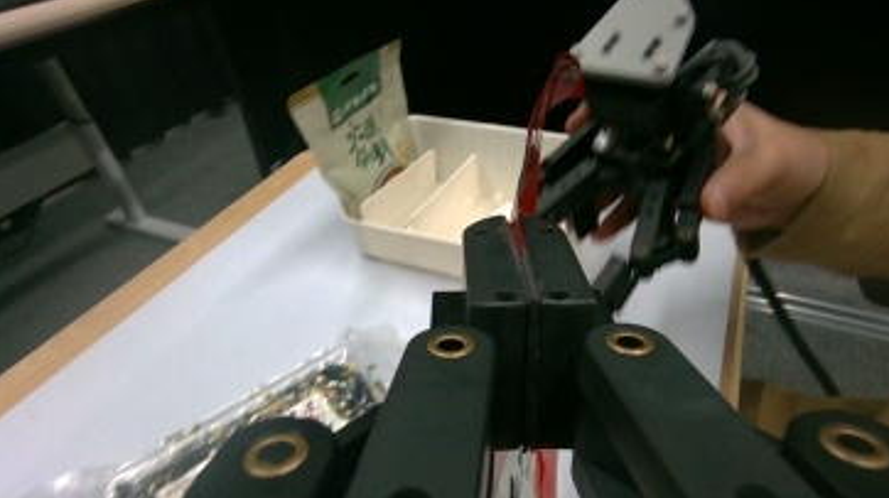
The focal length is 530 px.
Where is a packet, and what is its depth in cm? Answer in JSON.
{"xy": [347, 111], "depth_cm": 48.2}
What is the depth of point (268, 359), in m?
0.442
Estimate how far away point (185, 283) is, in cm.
52.8
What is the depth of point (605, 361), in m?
0.074
